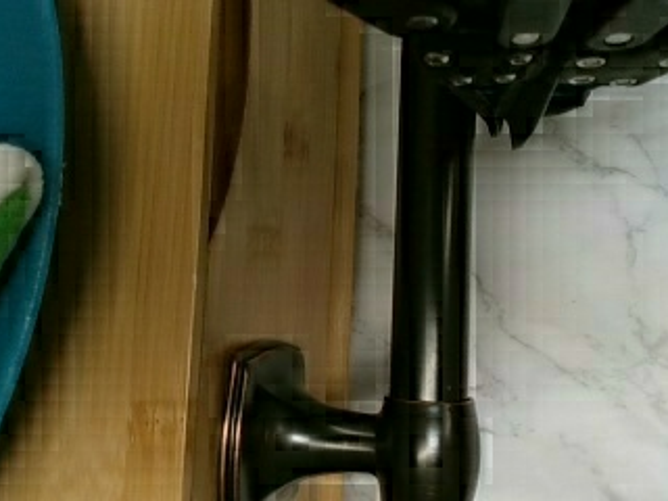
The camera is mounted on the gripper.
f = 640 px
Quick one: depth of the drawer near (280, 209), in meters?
0.191
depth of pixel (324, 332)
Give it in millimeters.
230
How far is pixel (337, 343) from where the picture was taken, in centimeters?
24.5
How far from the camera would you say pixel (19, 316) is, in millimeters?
130
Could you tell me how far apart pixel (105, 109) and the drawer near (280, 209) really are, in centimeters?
5.7
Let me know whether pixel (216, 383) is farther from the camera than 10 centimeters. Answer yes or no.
yes
